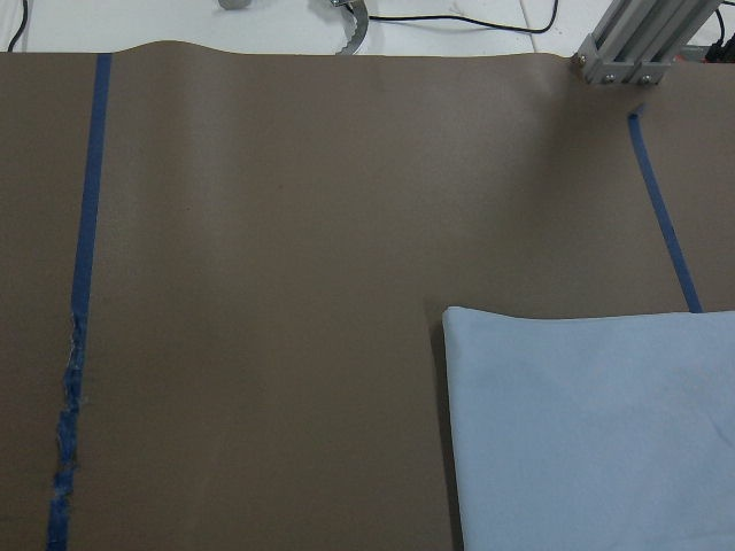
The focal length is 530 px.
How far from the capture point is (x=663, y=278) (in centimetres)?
37.4

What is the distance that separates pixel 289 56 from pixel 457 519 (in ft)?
1.12

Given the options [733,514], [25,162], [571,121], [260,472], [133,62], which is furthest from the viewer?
[571,121]

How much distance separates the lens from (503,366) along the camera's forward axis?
33.1 cm

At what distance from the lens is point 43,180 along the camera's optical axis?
1.125 feet

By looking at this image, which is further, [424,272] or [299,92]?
[299,92]

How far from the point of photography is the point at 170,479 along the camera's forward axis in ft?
0.94

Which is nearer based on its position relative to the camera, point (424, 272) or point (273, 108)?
point (424, 272)

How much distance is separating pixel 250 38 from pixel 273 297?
340 mm

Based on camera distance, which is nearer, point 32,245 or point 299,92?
point 32,245

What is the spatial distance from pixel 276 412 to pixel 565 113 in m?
0.32

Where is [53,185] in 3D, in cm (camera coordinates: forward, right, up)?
(34.3, -20.2, 6.0)

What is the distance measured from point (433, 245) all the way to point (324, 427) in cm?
14.0

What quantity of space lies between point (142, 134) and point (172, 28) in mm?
237

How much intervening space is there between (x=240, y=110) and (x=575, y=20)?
0.45 m

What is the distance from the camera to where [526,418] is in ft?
1.05

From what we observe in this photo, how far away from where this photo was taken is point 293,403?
1.017 ft

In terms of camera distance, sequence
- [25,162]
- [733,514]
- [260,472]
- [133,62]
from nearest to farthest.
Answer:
[260,472]
[733,514]
[25,162]
[133,62]

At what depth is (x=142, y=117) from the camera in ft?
1.21

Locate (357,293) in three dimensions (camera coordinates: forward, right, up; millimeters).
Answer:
(342, -7, -9)

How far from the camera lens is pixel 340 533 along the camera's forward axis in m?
0.29

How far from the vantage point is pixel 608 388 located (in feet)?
1.10

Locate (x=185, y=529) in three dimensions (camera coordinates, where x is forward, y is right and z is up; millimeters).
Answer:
(278, -95, -131)
